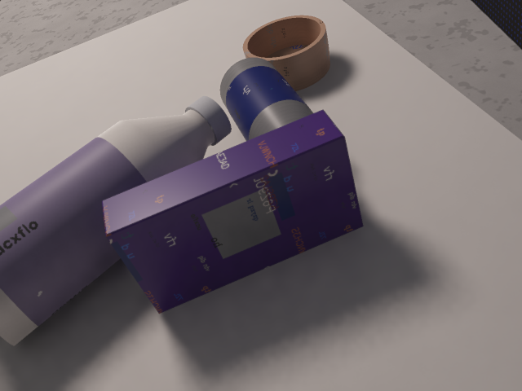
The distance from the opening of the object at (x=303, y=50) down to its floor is 1 inch.
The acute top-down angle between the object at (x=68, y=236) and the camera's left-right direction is 44°.
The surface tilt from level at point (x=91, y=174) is 26°.
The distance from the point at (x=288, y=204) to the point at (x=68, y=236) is 5 inches.
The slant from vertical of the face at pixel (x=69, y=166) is 89°.
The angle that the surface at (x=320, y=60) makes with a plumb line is 4°.
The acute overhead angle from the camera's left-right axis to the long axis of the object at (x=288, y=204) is 18°.
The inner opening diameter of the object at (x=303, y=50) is 2 inches.
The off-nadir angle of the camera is 49°.
